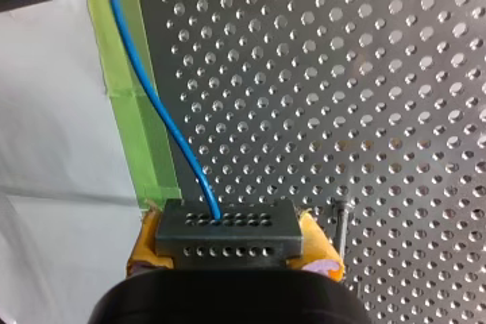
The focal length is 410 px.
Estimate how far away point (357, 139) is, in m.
0.32
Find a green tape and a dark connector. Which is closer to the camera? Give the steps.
Green tape: pixel (138, 122), depth ≈ 38.1 cm
Dark connector: pixel (227, 234), depth ≈ 11.9 cm
Compare the depths: 11.9 < 38.1
Closer: dark connector
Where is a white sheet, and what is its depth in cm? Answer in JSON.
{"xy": [20, 135], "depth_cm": 44.4}
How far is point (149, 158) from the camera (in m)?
0.39
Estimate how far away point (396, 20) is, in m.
0.28
